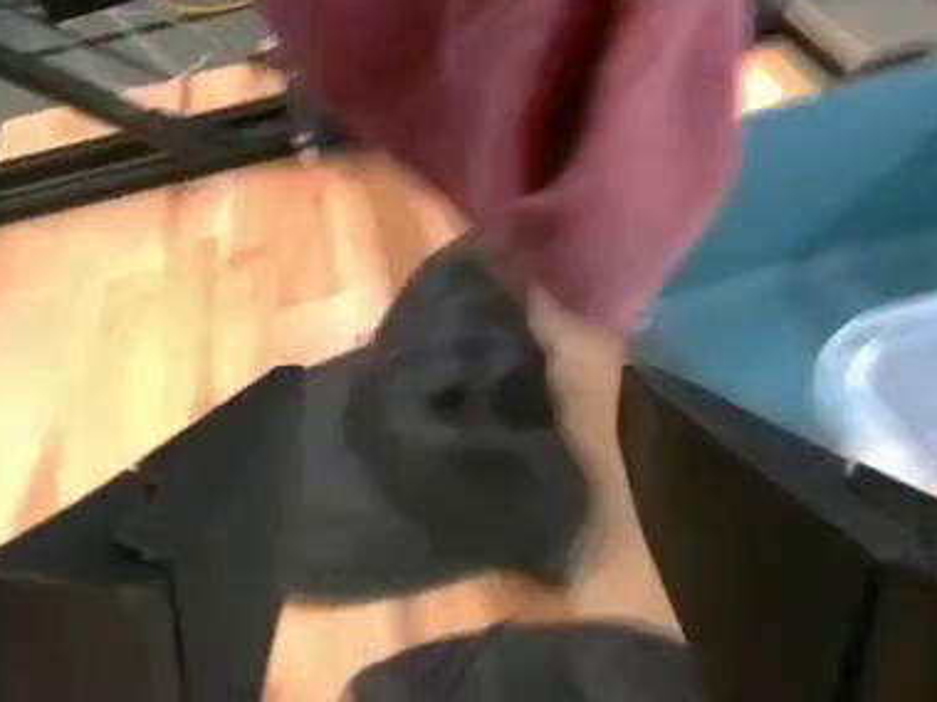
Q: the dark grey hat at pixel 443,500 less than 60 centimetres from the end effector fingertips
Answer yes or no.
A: yes
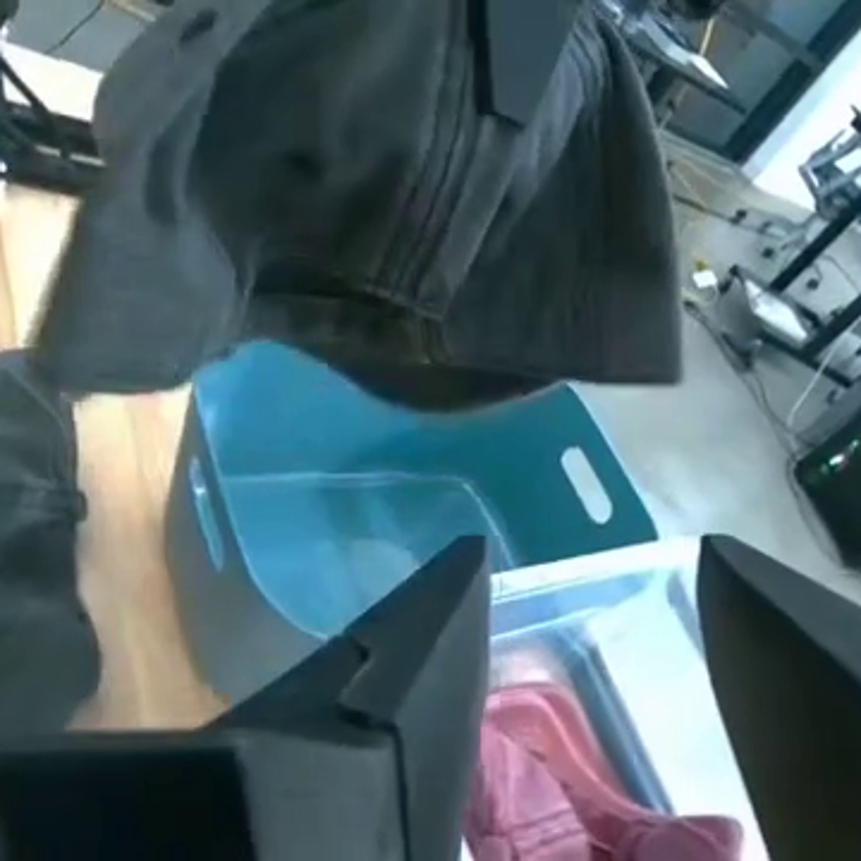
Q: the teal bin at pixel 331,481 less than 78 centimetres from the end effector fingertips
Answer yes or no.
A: yes
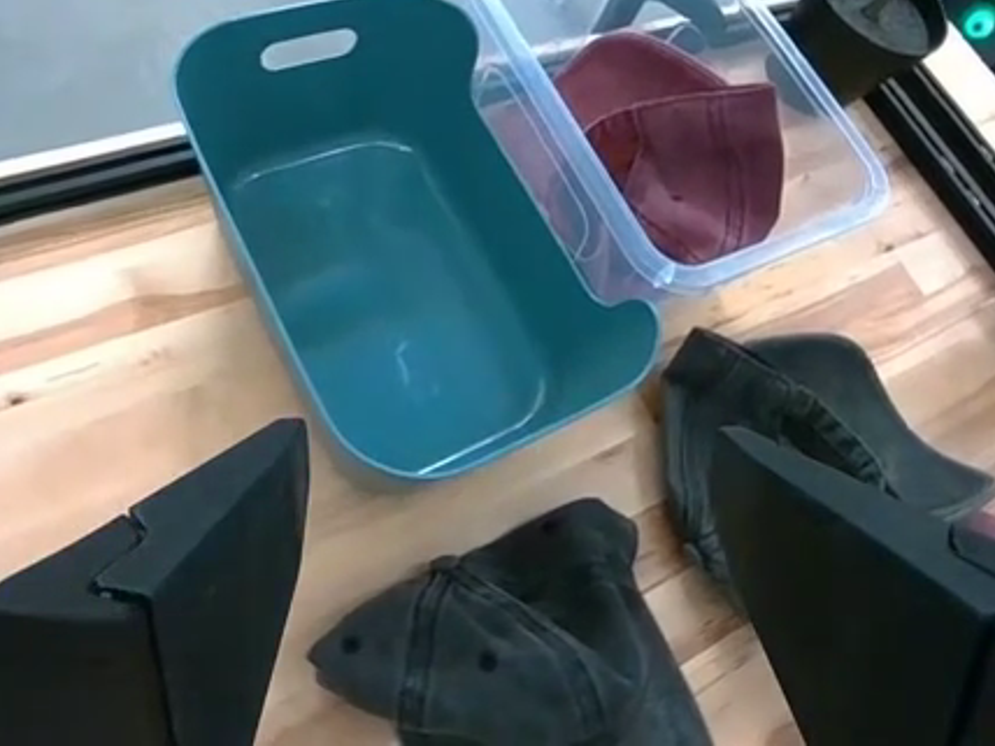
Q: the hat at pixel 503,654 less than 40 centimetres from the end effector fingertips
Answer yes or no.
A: yes
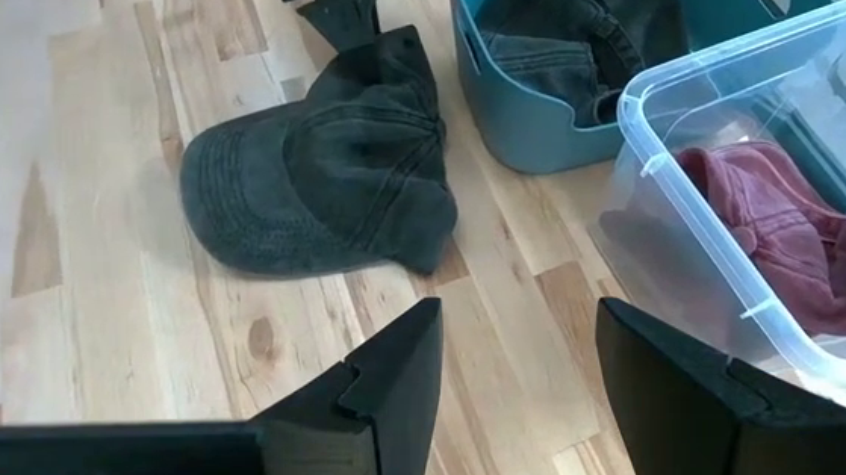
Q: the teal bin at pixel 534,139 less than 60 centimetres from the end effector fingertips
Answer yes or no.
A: yes
